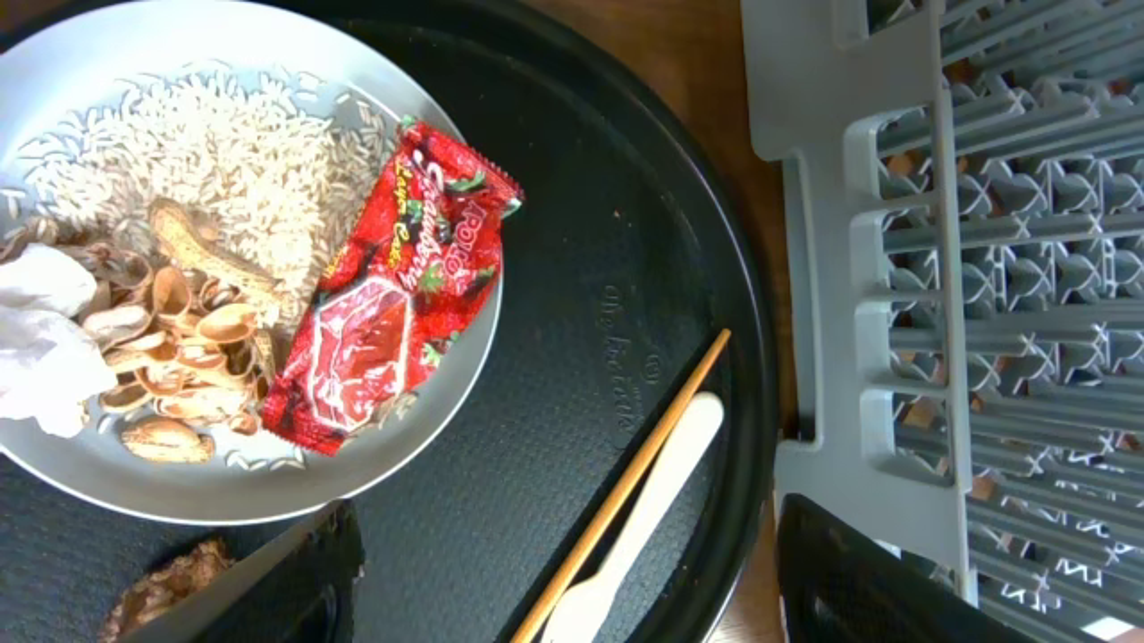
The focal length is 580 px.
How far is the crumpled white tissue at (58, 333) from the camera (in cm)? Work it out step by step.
Real size: about 5.7 cm
Edge pixels: (58, 250), (58, 434)
Size in pixels = 434 - 250 = 184 px
Depth = focal length * real size / size in pixels = 580 * 5.7 / 184 = 18.0 cm
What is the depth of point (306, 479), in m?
0.223
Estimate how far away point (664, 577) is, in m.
0.291
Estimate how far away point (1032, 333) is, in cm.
29.6
